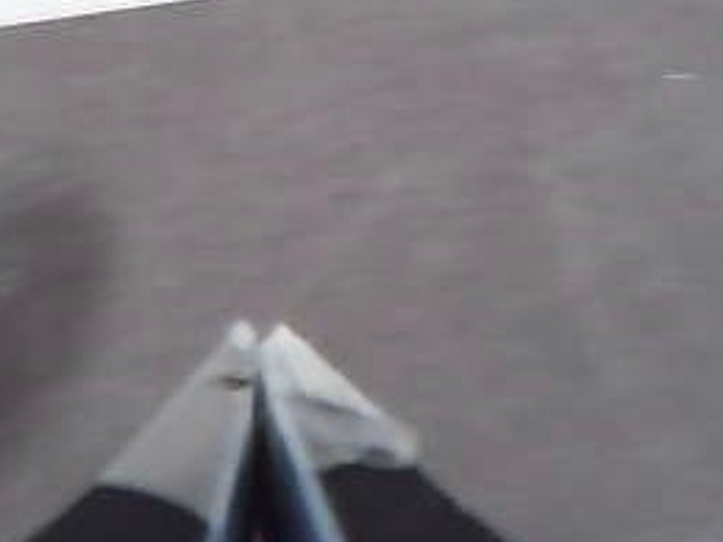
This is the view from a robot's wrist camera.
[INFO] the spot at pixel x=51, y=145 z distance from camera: 62 cm
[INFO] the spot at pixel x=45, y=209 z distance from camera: 57 cm
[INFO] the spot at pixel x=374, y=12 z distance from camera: 74 cm
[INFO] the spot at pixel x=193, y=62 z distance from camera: 70 cm
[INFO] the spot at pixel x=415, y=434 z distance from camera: 42 cm
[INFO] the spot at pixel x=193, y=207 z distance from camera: 56 cm
